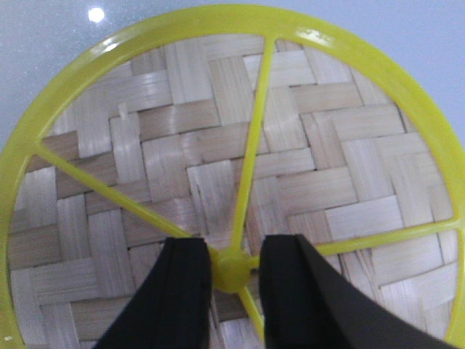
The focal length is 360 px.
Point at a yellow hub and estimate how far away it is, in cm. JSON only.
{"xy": [231, 262], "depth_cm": 13.1}
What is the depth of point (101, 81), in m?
0.16
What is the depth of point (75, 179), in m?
0.15
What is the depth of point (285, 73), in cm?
15.4
